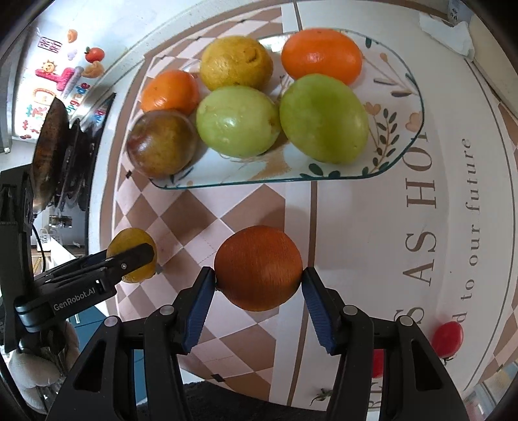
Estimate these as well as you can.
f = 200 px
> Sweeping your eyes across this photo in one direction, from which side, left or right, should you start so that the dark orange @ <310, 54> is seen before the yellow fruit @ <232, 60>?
right
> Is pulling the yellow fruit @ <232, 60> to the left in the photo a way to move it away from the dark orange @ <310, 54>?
yes
